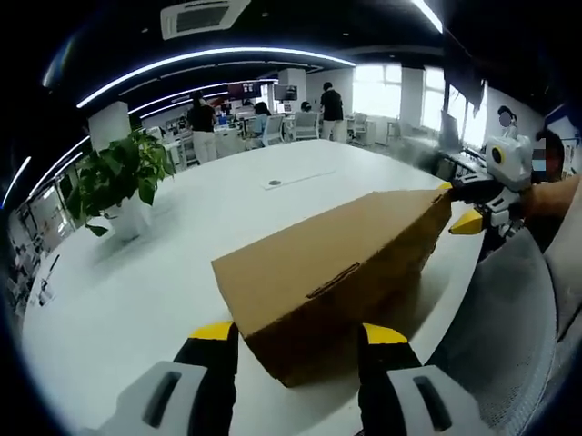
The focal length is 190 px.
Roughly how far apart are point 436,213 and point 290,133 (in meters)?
3.406

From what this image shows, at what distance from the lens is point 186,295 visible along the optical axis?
27.6 centimetres

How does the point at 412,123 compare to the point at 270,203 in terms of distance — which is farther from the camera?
the point at 412,123

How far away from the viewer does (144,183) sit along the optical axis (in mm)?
337

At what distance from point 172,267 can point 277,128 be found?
110.52 inches

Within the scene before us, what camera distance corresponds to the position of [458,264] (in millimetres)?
303

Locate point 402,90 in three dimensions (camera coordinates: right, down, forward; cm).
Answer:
(240.8, -343.4, 302.3)

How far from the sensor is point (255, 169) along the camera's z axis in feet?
2.437

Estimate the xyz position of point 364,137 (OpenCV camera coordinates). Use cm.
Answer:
(160.0, -245.7, 411.6)

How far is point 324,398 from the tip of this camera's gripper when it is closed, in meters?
0.143

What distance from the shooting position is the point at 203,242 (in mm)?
386

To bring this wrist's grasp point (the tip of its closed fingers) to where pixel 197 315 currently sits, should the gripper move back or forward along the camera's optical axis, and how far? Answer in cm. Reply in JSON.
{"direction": "forward", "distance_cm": 12.5}

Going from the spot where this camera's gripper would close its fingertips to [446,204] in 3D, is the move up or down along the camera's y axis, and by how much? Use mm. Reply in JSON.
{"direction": "up", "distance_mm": 92}

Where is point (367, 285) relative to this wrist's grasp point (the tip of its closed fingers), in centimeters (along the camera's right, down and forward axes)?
(5.1, -1.6, 0.2)

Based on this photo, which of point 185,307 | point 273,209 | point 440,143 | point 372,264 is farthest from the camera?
point 440,143

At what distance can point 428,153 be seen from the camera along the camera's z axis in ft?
5.540

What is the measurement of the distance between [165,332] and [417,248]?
35.6cm

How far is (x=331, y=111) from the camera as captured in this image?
2.949m

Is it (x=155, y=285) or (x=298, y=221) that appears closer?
(x=155, y=285)

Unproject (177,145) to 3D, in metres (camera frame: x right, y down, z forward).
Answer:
(-1.918, -1.430, 2.321)

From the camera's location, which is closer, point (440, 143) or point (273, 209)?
point (273, 209)

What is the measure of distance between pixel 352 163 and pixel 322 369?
30.79 inches

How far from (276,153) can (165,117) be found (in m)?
5.935

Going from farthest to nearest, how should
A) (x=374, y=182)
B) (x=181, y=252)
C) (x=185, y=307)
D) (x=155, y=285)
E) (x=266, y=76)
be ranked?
(x=266, y=76)
(x=374, y=182)
(x=181, y=252)
(x=155, y=285)
(x=185, y=307)

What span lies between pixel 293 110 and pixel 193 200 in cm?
375.4

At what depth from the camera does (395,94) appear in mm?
3233

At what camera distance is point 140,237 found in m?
0.412
